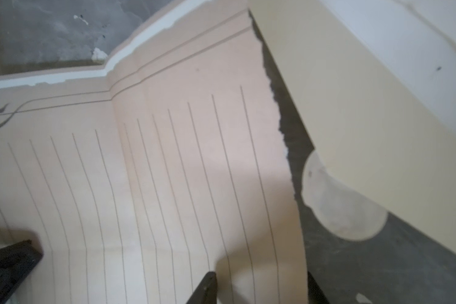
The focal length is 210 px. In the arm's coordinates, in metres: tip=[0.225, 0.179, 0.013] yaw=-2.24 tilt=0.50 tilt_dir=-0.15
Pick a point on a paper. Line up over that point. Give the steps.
Paper: pixel (132, 168)
Going straight down, the gripper lands at: (260, 272)
Error right in the picture ≈ -0.064 m
Error up in the picture ≈ 0.049 m
Picture right, in the arm's axes = (cos(yaw), sin(yaw)) = (cos(-2.24), sin(-2.24)) = (-0.620, -0.784)
Picture up, in the arm's axes = (-sin(yaw), cos(yaw)) = (0.784, -0.620)
Move = error right × picture right + error up × picture up = -0.064 × (-0.620, -0.784) + 0.049 × (0.784, -0.620) = (0.078, 0.020) m
Target = tip + move = (0.225, 0.179) + (0.078, 0.020) = (0.303, 0.199) m
Length of the move = √(0.078² + 0.020²) = 0.081 m
Lined up to begin with (within 0.02 m)? 0.081 ≥ 0.02, so no
